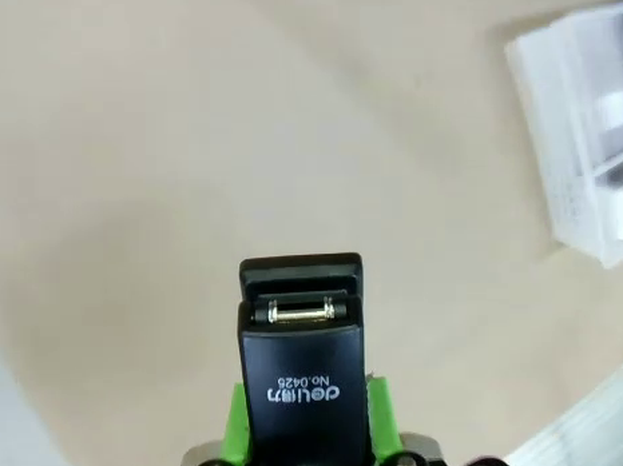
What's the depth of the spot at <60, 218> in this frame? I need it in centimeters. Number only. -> 30.4
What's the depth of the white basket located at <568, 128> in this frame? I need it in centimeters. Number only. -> 36.8
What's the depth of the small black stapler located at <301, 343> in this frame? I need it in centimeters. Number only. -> 10.6
